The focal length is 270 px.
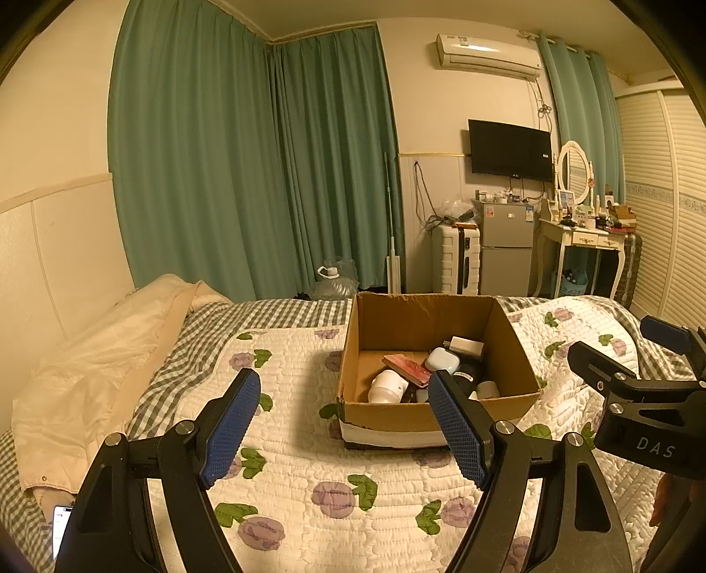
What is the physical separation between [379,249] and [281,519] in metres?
2.19

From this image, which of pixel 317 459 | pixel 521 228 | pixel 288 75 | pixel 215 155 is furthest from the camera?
pixel 288 75

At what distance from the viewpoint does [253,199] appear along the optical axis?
5.349 ft

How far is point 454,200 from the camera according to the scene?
1852 mm

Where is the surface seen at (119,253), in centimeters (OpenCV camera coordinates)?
(-76.4, -16.5, 68.7)

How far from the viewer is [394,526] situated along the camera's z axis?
21.0 cm

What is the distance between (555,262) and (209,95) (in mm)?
2636

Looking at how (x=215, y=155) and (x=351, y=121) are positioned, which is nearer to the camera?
(x=215, y=155)

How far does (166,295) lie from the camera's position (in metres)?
0.62

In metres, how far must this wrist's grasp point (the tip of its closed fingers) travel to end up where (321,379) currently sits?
0.28

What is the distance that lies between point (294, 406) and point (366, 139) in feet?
7.08

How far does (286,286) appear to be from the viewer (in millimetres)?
2125

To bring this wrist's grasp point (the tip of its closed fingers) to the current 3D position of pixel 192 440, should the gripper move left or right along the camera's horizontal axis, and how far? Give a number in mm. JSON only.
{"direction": "left", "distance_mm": 45}

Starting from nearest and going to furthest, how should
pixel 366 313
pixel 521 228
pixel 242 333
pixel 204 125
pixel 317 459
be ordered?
pixel 317 459 → pixel 366 313 → pixel 242 333 → pixel 204 125 → pixel 521 228

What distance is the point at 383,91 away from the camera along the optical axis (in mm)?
1684

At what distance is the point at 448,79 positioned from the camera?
4.931 feet

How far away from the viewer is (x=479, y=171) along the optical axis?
171.9 centimetres

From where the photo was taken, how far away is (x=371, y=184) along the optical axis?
2063 mm

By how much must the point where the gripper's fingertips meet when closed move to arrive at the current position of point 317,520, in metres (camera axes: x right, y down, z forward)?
(-0.026, 0.195, 0.086)

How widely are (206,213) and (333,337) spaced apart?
1116 mm

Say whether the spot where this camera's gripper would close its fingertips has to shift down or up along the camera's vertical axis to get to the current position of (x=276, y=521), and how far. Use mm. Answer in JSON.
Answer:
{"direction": "down", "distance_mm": 191}

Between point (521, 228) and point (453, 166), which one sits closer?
point (521, 228)

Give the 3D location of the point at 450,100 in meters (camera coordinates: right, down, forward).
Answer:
(0.850, -1.589, 1.583)

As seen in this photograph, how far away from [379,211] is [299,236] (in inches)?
27.99

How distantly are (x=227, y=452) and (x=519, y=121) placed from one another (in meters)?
2.53

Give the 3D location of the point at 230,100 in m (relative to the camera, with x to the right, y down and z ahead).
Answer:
(-0.700, -1.262, 1.244)

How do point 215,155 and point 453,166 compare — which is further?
point 453,166
